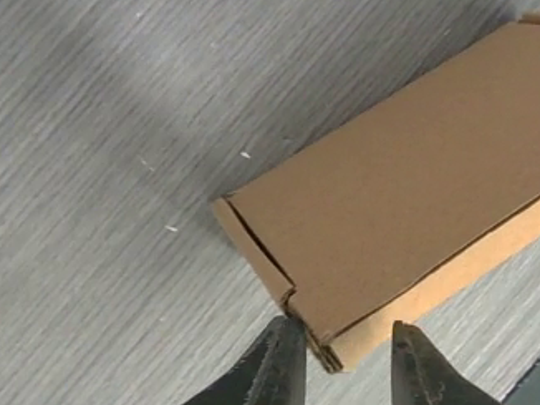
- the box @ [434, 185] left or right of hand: right
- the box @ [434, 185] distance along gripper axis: 1.6 in
